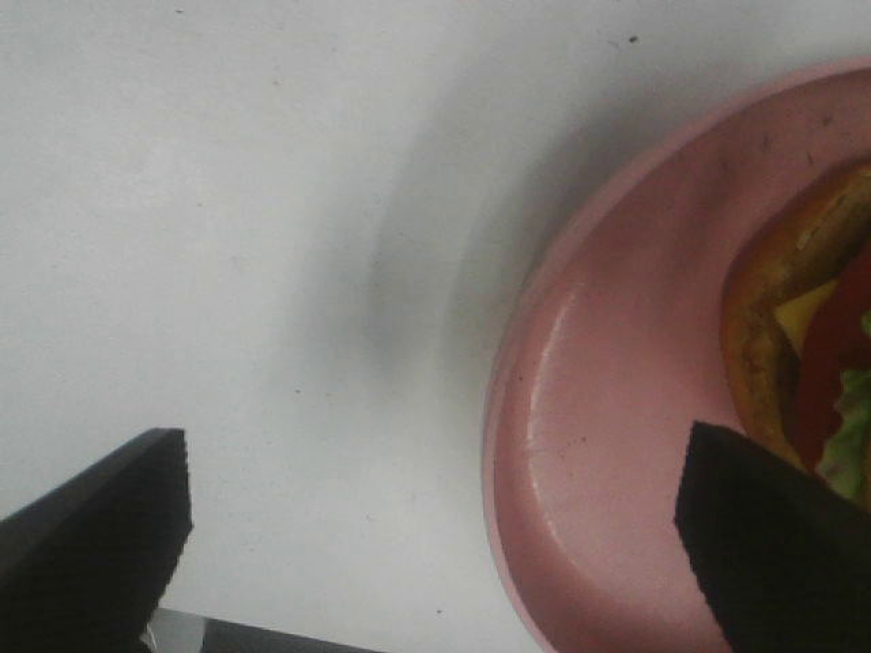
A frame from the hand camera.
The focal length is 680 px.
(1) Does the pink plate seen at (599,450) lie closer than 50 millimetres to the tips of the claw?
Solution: No.
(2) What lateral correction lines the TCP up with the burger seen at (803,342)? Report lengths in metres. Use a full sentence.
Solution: I need to move sideways to line up with the burger seen at (803,342), and the move is 0.088 metres to the right.
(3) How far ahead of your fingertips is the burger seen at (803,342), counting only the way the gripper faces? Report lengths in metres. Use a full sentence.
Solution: The forward offset of the burger seen at (803,342) from the gripper's fingertips along the tool axis is 0.045 metres.
